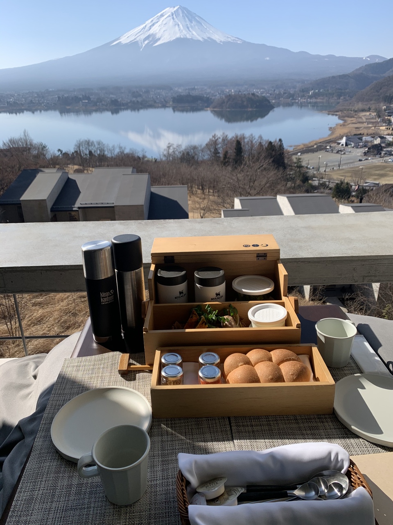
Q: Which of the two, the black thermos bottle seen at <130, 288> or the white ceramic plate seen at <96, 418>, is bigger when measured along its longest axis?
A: Between the black thermos bottle seen at <130, 288> and the white ceramic plate seen at <96, 418>, the one that would be longer end to end is the black thermos bottle.
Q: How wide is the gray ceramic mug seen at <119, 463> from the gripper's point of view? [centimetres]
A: The estimated width of the gray ceramic mug seen at <119, 463> is 10.0 centimetres.
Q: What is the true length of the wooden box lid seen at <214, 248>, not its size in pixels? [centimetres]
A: The estimated length of the wooden box lid seen at <214, 248> is 29.1 centimetres.
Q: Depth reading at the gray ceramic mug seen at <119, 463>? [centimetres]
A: The gray ceramic mug seen at <119, 463> has a depth from the camera of 74.6 centimetres.
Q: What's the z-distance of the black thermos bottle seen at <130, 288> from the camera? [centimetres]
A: The depth of the black thermos bottle seen at <130, 288> is 107.1 centimetres.
